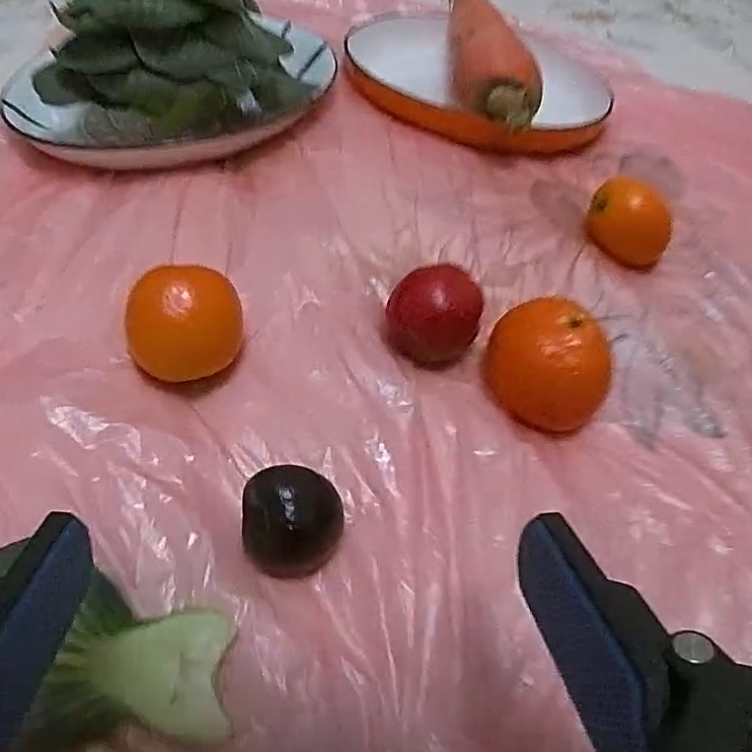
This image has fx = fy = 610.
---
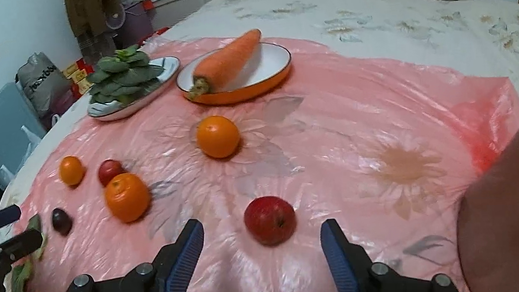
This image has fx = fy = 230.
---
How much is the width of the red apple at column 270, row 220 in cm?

3.6 centimetres.

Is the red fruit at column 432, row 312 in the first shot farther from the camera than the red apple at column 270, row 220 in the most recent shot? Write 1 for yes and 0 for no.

1

